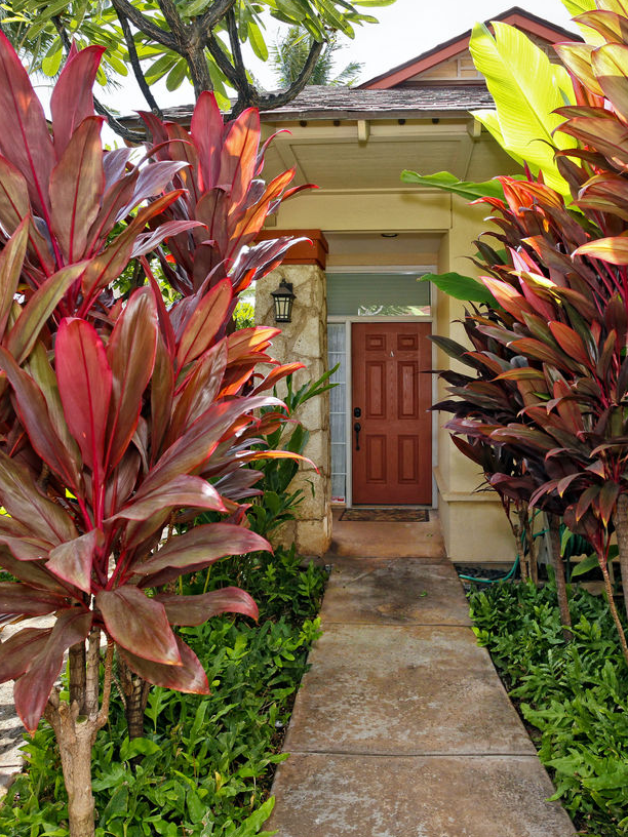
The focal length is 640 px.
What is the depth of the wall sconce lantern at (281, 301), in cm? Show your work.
Opposite edges: (283, 279), (288, 323)
Real size ≈ 33.1 cm
Size in pixels = √((288 - 283)² + (323 - 279)²) = 44 px
Depth = focal length · real size / size in pixels = 640 · 33.1 / 44 = 481.5 cm
